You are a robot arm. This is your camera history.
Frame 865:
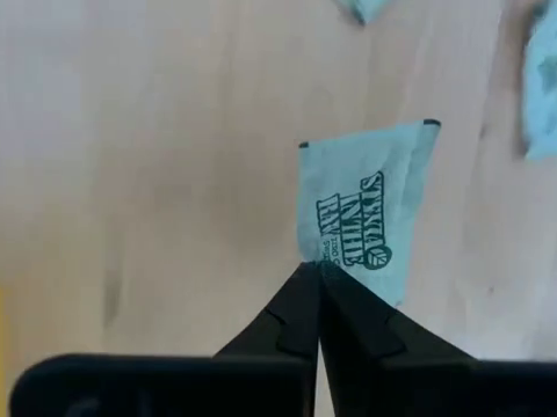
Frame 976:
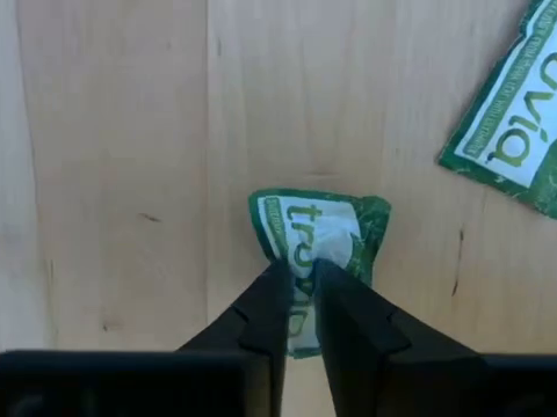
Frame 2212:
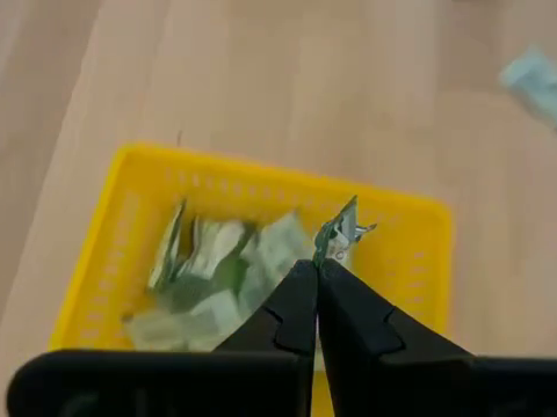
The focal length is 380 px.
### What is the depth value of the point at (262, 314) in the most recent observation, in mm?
71 mm

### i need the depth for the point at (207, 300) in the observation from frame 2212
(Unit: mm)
174 mm

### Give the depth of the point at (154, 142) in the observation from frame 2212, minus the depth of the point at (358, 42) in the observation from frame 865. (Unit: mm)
99 mm

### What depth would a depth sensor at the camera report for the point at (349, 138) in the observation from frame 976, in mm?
96 mm

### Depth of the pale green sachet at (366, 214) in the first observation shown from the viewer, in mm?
107 mm

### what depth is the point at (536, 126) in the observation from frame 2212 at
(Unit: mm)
252 mm

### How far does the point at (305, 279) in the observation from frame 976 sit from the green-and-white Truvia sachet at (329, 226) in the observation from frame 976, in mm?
15 mm

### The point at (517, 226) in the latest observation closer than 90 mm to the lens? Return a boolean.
false

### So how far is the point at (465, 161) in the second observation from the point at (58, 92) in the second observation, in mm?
105 mm

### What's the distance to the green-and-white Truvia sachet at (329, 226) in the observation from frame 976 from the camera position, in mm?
94 mm

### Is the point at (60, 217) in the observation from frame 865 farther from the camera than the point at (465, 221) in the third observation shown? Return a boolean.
false

